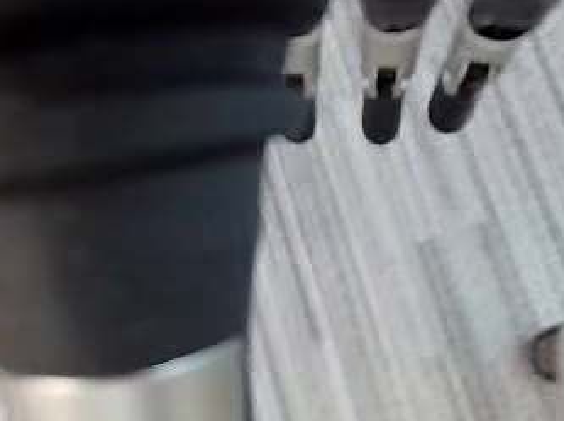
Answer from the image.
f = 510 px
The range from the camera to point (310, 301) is 0.614 meters.
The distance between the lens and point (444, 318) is 0.541 meters.
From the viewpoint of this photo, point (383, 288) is 0.577 meters away.
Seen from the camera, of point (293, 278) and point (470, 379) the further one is point (293, 278).
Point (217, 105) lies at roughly 0.051 meters from the camera.
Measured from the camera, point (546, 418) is 0.483 meters away.
